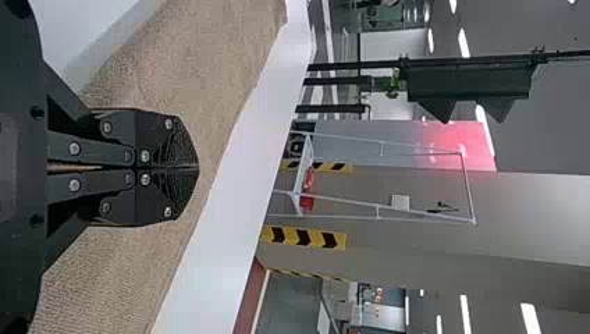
Q: How much distance separates the camera from the spot at [298, 53]? Round it.
A: 0.7 meters
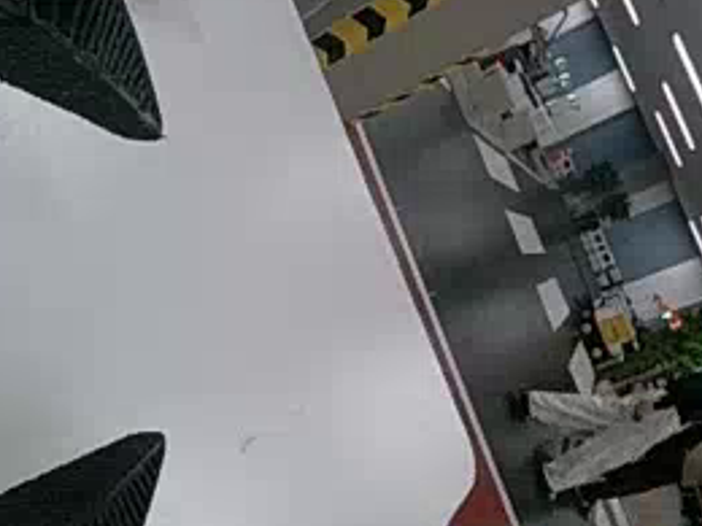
Q: How much distance separates the camera from the spot at [244, 249]? Round it.
A: 0.4 meters
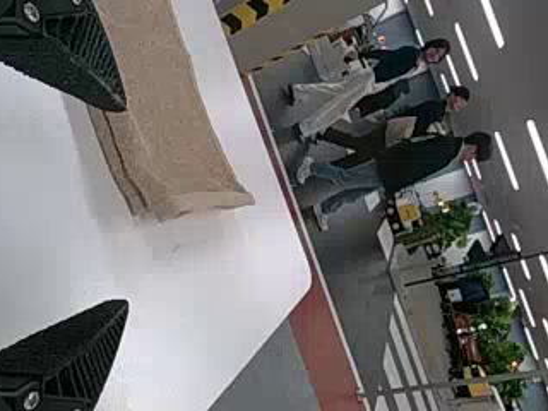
Q: How much distance separates the camera from the spot at [242, 29]? Round it.
A: 2.3 meters
